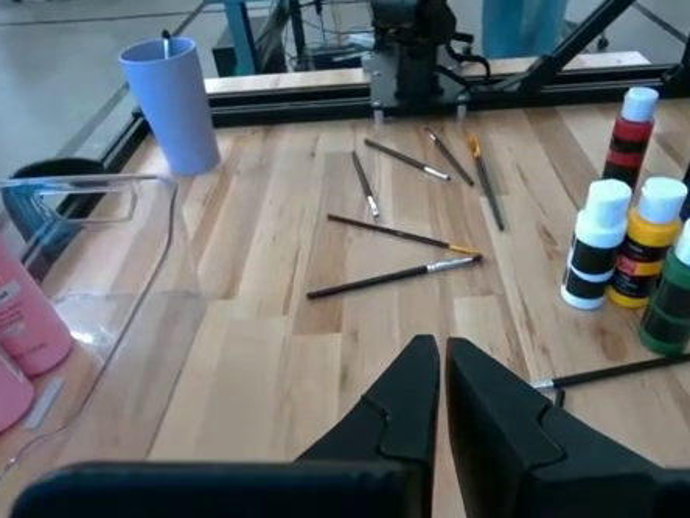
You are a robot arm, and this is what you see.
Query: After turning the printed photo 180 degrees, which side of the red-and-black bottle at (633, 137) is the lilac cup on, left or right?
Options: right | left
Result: right
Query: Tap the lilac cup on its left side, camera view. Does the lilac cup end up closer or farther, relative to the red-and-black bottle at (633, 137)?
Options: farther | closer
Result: closer
